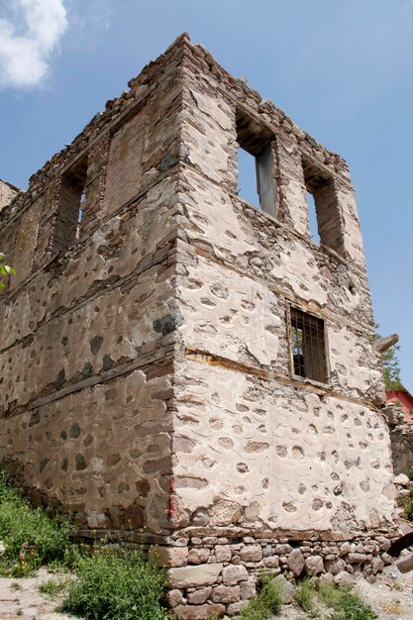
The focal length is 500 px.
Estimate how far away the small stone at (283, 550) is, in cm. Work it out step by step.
Edges: (273, 549), (292, 548)
Actual size ≈ 19.4 cm
Size in the image = √((292 − 273)² + (549 − 548)²) = 19 px
Depth = focal length × actual size ÷ size in the image = 500 × 19.4 ÷ 19 = 510.5 cm
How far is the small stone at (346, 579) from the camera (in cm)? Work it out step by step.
Edges: (334, 579), (354, 579)
Actual size ≈ 24.4 cm
Size in the image = 354 − 334 = 20 px
Depth = focal length × actual size ÷ size in the image = 500 × 24.4 ÷ 20 = 610.0 cm
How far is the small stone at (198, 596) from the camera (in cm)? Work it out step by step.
Edges: (187, 599), (211, 593)
Actual size ≈ 21.8 cm
Size in the image = √((211 − 187)² + (599 − 593)²) = 25 px
Depth = focal length × actual size ÷ size in the image = 500 × 21.8 ÷ 25 = 436.0 cm
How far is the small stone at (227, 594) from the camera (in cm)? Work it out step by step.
Edges: (212, 594), (239, 594)
Actual size ≈ 25.4 cm
Size in the image = 239 − 212 = 27 px
Depth = focal length × actual size ÷ size in the image = 500 × 25.4 ÷ 27 = 470.4 cm
